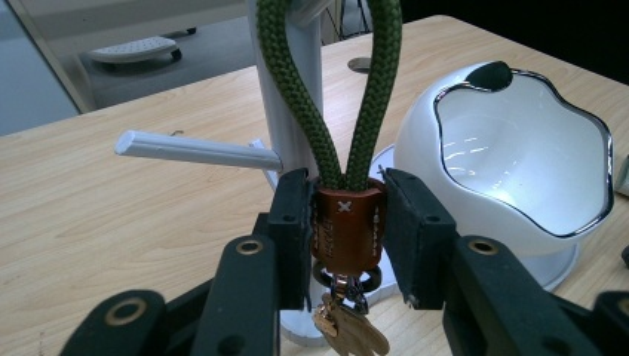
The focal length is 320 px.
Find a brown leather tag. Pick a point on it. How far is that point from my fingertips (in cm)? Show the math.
Where the fingertips would meet: pixel (342, 199), depth ≈ 11.4 cm
Brown leather tag: pixel (350, 211), depth ≈ 9.2 cm
Forward = object depth - fingertip depth = 9.2 - 11.4 = -2.2 cm
Right of the fingertips ≈ 0.1 cm
Down from the fingertips ≈ 0.2 cm
Distance = √(forward² + right² + down²) = √((-2.2)² + 0.1² + 0.2²) = 2.2 cm
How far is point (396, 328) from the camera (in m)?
0.208
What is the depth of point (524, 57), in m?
0.467
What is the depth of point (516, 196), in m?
0.207
